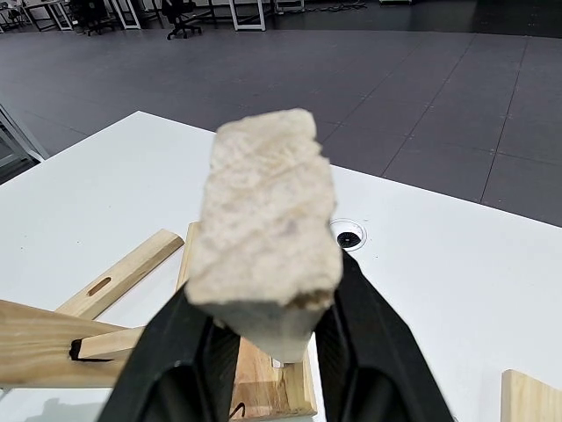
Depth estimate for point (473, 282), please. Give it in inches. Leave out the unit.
11.3

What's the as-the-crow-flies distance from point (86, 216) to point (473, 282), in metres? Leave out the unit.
0.557

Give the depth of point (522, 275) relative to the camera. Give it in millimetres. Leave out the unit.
285

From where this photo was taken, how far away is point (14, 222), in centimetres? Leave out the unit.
45.6

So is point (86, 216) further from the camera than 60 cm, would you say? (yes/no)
No.

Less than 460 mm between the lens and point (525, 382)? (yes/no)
Yes.

